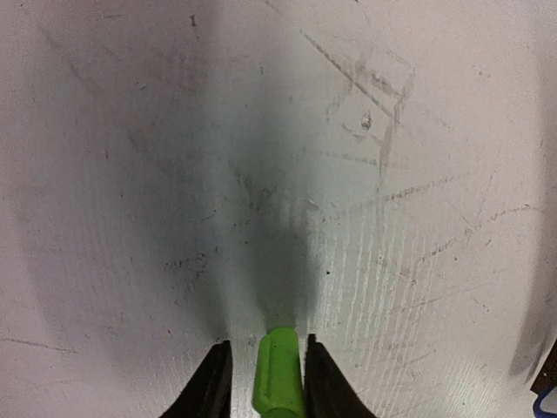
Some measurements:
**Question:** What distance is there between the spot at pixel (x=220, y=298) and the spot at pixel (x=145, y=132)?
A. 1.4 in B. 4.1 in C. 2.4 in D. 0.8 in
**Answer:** C. 2.4 in

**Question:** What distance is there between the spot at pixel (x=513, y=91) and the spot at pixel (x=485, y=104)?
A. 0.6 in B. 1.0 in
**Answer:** B. 1.0 in

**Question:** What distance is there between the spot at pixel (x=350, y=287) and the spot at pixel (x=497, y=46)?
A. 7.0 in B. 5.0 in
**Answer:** B. 5.0 in

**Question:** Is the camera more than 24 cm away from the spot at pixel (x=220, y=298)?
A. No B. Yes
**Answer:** A. No

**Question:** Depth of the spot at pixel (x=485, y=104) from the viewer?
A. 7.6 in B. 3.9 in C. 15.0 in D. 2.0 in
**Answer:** B. 3.9 in

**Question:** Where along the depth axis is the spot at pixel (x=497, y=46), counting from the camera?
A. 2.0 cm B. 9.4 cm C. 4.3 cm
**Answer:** B. 9.4 cm

